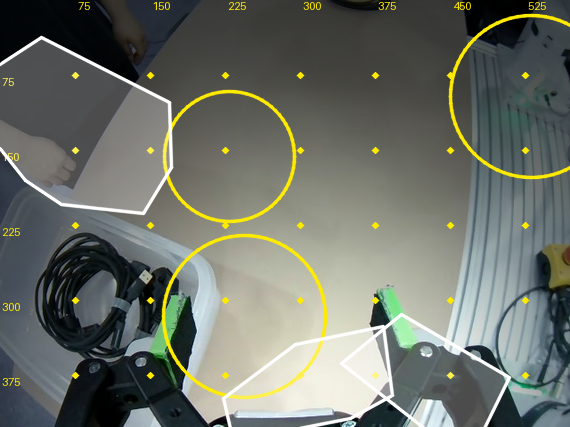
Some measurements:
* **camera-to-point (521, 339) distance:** 44.9 cm.
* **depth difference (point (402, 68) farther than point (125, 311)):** 18.6 cm.
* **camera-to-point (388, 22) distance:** 53.8 cm.
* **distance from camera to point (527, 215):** 52.7 cm.
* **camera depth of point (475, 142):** 59.3 cm.
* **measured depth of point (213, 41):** 55.3 cm.
